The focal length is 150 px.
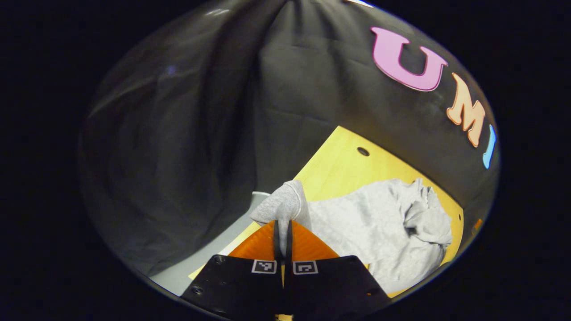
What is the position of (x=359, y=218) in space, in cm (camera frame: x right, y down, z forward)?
(14.2, 12.5, 22.9)

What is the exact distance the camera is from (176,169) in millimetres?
329

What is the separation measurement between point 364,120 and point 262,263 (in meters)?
0.600

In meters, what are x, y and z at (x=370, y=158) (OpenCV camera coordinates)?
(0.287, -0.013, 0.423)

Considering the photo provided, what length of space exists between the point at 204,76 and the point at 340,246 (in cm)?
50.2

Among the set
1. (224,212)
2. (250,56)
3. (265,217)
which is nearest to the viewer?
(265,217)

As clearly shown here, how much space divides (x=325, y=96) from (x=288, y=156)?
0.397 meters

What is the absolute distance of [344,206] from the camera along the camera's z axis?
0.250 m

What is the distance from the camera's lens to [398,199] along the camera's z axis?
0.889ft

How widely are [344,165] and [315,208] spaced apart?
194mm

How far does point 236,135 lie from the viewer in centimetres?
56.2

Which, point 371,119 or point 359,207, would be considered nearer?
point 359,207

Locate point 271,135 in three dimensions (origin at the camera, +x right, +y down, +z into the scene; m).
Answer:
(-0.070, -0.148, 0.701)

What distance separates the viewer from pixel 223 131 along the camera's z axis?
0.450 m

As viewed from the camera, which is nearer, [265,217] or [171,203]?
[265,217]

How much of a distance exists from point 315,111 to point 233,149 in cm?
39.4

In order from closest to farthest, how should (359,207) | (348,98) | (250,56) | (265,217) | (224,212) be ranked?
(265,217), (359,207), (250,56), (348,98), (224,212)

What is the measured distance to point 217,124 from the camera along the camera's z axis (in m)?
0.409

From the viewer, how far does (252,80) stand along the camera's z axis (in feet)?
1.580

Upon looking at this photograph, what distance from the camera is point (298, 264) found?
6.2cm

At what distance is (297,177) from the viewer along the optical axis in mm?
316

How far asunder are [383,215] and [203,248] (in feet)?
3.073

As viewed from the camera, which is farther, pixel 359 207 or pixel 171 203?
pixel 171 203
